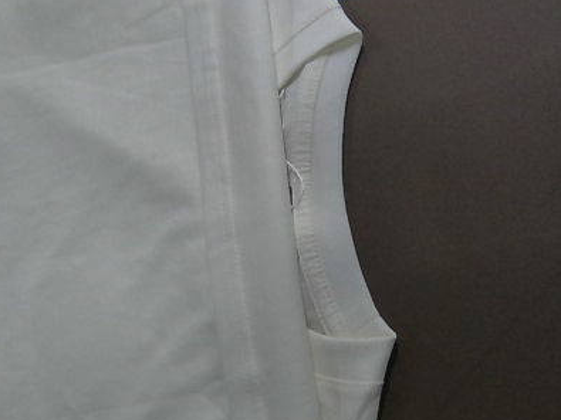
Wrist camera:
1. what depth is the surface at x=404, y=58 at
It's 34.1 cm away.
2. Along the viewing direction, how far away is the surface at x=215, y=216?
35.7 cm from the camera.
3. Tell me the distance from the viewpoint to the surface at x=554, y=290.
Maybe 27.9 cm.
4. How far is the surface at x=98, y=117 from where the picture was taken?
41.1 cm from the camera.
